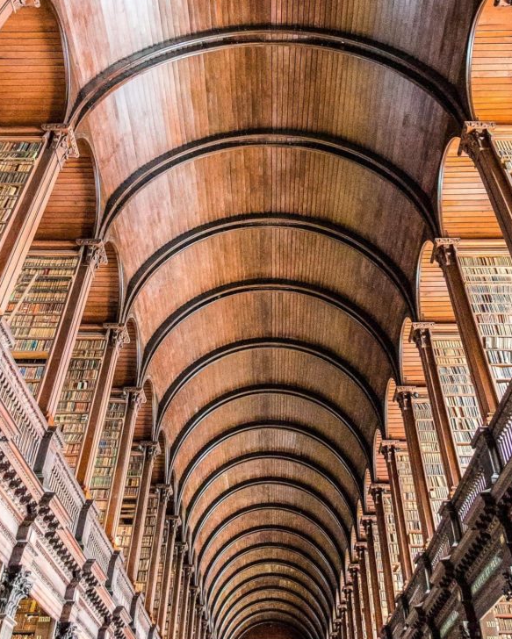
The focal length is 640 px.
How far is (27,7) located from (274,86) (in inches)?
211

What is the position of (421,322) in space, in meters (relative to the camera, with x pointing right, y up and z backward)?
(3.41, -0.06, -13.09)

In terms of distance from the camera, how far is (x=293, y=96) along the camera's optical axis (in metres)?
13.4

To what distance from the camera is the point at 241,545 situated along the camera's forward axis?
31.9m

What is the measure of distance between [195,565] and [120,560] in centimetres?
1395

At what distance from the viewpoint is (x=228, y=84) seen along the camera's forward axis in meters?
13.0

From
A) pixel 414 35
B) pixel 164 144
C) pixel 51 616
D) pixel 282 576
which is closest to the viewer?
pixel 51 616

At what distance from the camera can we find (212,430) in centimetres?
2298

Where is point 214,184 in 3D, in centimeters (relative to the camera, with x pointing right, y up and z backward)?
(-98, 320, -1507)

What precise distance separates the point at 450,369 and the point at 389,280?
3.51 metres

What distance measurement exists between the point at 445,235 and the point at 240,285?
7.58 m

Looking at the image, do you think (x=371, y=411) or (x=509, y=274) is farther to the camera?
(x=371, y=411)

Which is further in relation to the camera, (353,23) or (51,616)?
(353,23)

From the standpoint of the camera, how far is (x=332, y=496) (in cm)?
2607

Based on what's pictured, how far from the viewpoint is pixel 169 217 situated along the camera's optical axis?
14.8 meters

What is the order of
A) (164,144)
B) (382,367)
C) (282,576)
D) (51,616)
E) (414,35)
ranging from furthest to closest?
(282,576)
(382,367)
(164,144)
(414,35)
(51,616)

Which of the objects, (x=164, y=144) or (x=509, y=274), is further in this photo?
(x=164, y=144)

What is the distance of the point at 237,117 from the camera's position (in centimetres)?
1367

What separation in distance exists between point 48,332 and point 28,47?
4.44 metres

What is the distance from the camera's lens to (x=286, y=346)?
20185 millimetres

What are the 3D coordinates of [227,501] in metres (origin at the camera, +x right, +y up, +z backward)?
(-1.23, -7.80, -27.76)

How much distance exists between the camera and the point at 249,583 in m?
35.4

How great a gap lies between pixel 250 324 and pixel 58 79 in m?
10.9
